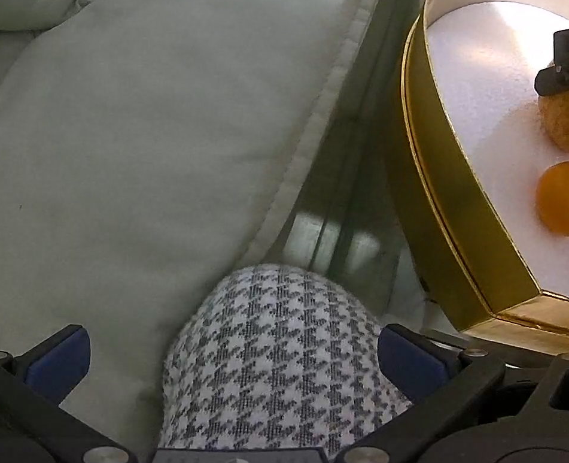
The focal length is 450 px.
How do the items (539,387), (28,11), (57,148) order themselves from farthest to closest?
(28,11), (57,148), (539,387)

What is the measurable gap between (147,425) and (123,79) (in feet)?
0.742

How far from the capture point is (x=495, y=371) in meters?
0.089

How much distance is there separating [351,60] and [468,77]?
90 millimetres

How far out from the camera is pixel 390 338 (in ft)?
0.441

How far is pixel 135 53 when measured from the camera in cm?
29.1

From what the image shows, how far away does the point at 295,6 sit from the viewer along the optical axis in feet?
0.993

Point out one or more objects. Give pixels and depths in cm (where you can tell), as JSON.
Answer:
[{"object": "box", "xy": [437, 172], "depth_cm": 21.7}, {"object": "houndstooth-clad knee", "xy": [276, 358], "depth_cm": 19.8}, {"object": "glass counter", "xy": [359, 220]}]

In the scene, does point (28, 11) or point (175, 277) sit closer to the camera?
point (175, 277)

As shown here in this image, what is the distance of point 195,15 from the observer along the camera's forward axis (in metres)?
0.297

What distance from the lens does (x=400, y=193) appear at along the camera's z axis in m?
0.258

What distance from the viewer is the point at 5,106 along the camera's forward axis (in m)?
0.305

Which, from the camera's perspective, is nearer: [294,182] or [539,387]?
[539,387]

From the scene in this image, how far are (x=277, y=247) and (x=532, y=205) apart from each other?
17.4cm

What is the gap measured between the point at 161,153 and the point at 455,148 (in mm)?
171

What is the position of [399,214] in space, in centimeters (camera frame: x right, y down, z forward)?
(7.0, -1.0, 26.5)

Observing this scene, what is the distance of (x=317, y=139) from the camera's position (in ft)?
0.946

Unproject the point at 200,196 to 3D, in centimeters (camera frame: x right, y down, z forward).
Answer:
(-5.0, -2.1, 25.9)
